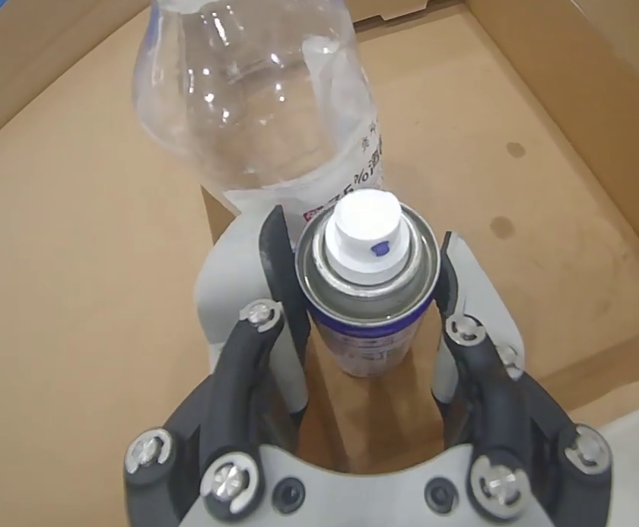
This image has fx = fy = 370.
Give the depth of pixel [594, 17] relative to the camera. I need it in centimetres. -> The depth is 23 cm.
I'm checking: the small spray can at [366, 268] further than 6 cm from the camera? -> Yes
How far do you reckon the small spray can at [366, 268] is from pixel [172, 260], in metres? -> Just about 0.11 m.
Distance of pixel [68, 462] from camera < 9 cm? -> No
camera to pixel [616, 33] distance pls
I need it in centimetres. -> Its depth is about 22 cm.
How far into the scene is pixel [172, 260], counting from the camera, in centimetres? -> Somewhere near 17 cm.
